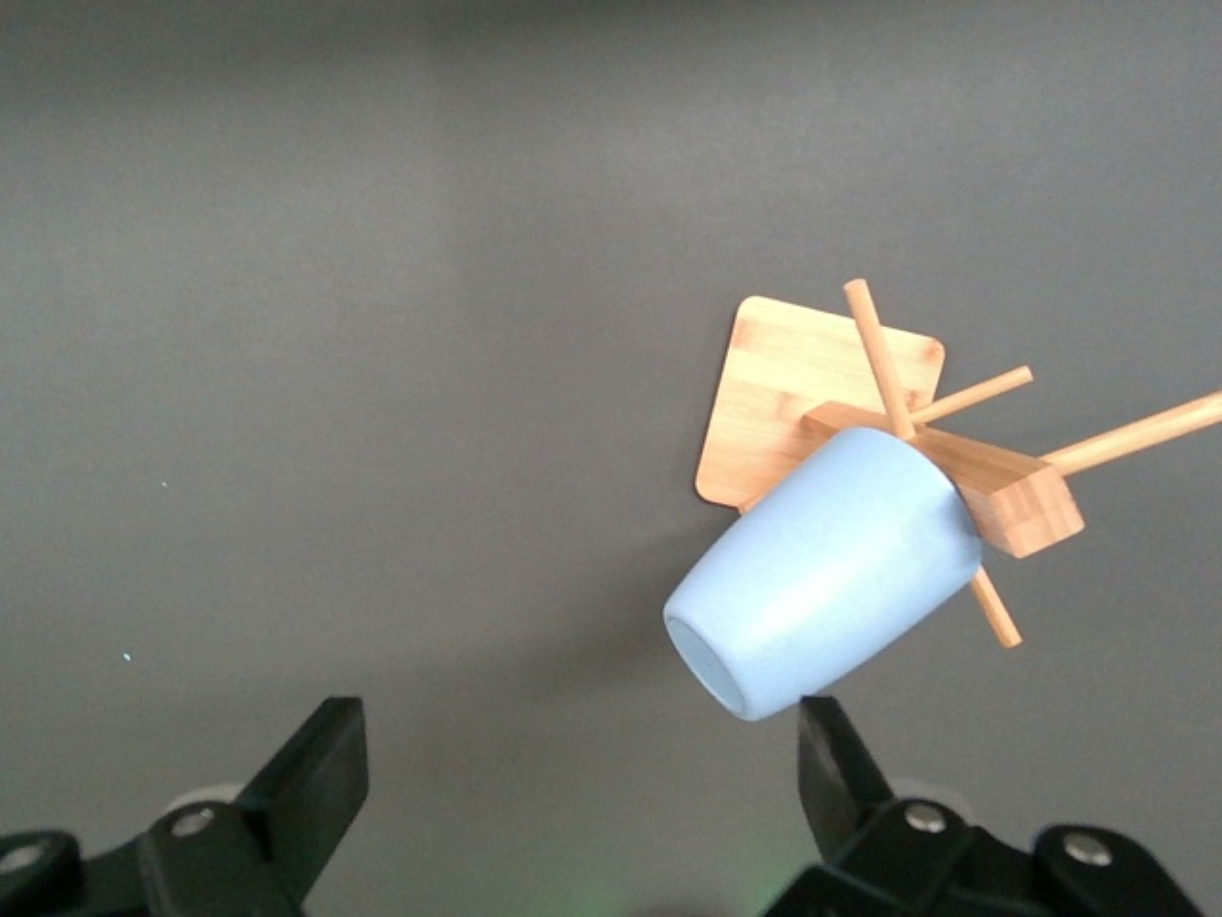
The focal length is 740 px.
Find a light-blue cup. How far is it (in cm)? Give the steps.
Location: (863, 539)
Endpoints: (697, 673), (944, 475)
Size in pixels = √((944 - 697)² + (673 - 475)²) = 317 px
Real size ≈ 12.3 cm
Depth = focal length × real size / size in pixels = 740 × 12.3 / 317 = 28.7 cm
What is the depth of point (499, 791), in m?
0.634
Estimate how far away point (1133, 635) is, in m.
0.596
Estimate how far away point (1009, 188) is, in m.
0.555
